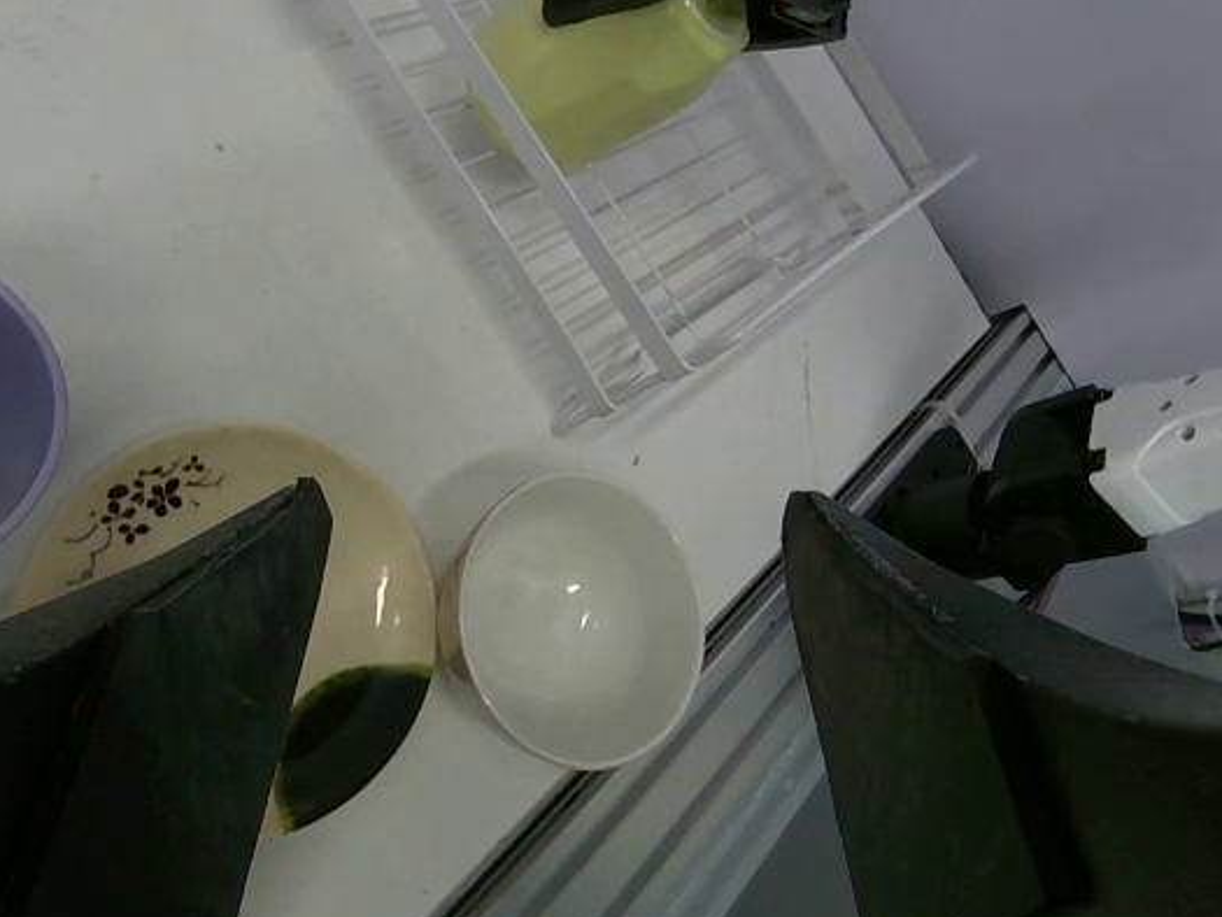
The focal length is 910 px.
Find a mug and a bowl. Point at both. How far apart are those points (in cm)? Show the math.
Mug: pixel (594, 82), depth ≈ 39.1 cm
Bowl: pixel (569, 617), depth ≈ 42.8 cm
Gap in the image plane ≈ 23.9 cm
Depth gap = 42.8 - 39.1 = 3.7 cm
Total distance = √(gap in the image plane² + depth gap²) = √(23.9² + 3.7²) = 24.2 cm
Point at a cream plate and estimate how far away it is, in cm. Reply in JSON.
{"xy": [371, 652], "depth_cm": 37.0}
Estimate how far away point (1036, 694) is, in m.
0.068
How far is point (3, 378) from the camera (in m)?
0.261
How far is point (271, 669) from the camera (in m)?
0.126
